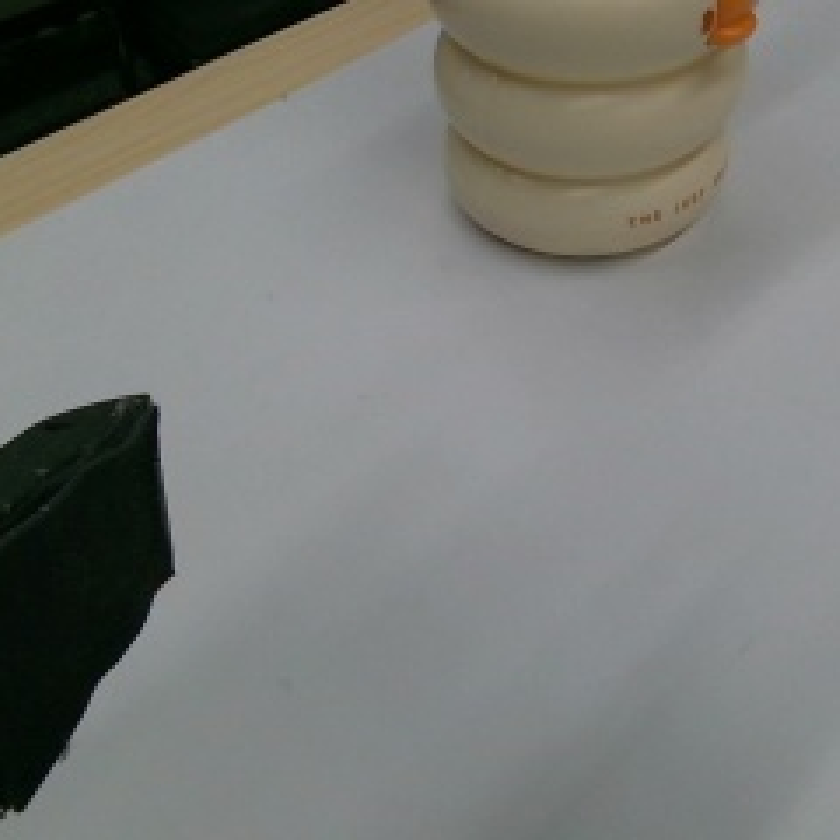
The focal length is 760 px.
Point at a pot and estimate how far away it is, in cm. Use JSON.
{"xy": [589, 145], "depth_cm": 22.7}
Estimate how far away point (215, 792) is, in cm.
16.8
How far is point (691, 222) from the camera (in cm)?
27.1
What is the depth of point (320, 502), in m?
0.21
